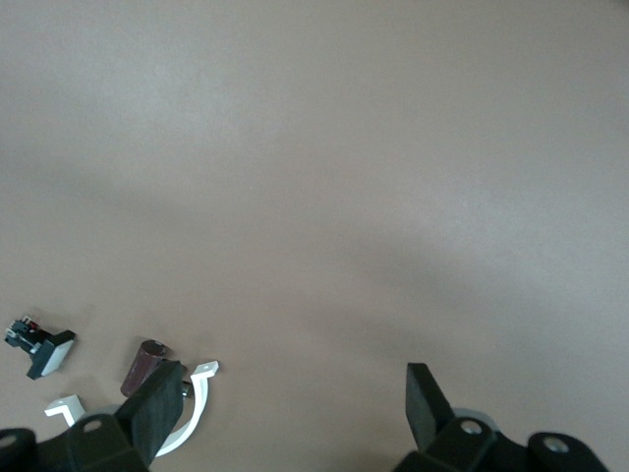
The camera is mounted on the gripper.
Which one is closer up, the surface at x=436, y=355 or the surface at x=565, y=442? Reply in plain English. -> The surface at x=565, y=442 sits closer.
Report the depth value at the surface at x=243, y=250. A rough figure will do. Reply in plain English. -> Depth: 43 cm.
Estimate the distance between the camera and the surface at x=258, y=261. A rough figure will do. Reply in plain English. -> Estimated at 43 cm.
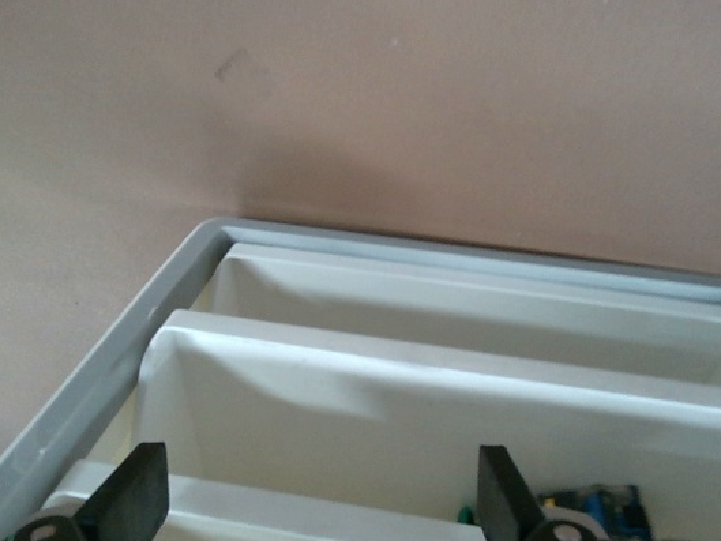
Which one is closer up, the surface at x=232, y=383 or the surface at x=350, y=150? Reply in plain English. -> The surface at x=232, y=383 sits closer.
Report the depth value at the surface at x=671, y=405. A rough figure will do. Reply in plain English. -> Depth: 18 cm.
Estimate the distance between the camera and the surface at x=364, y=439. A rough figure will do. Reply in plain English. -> Estimated at 22 cm.
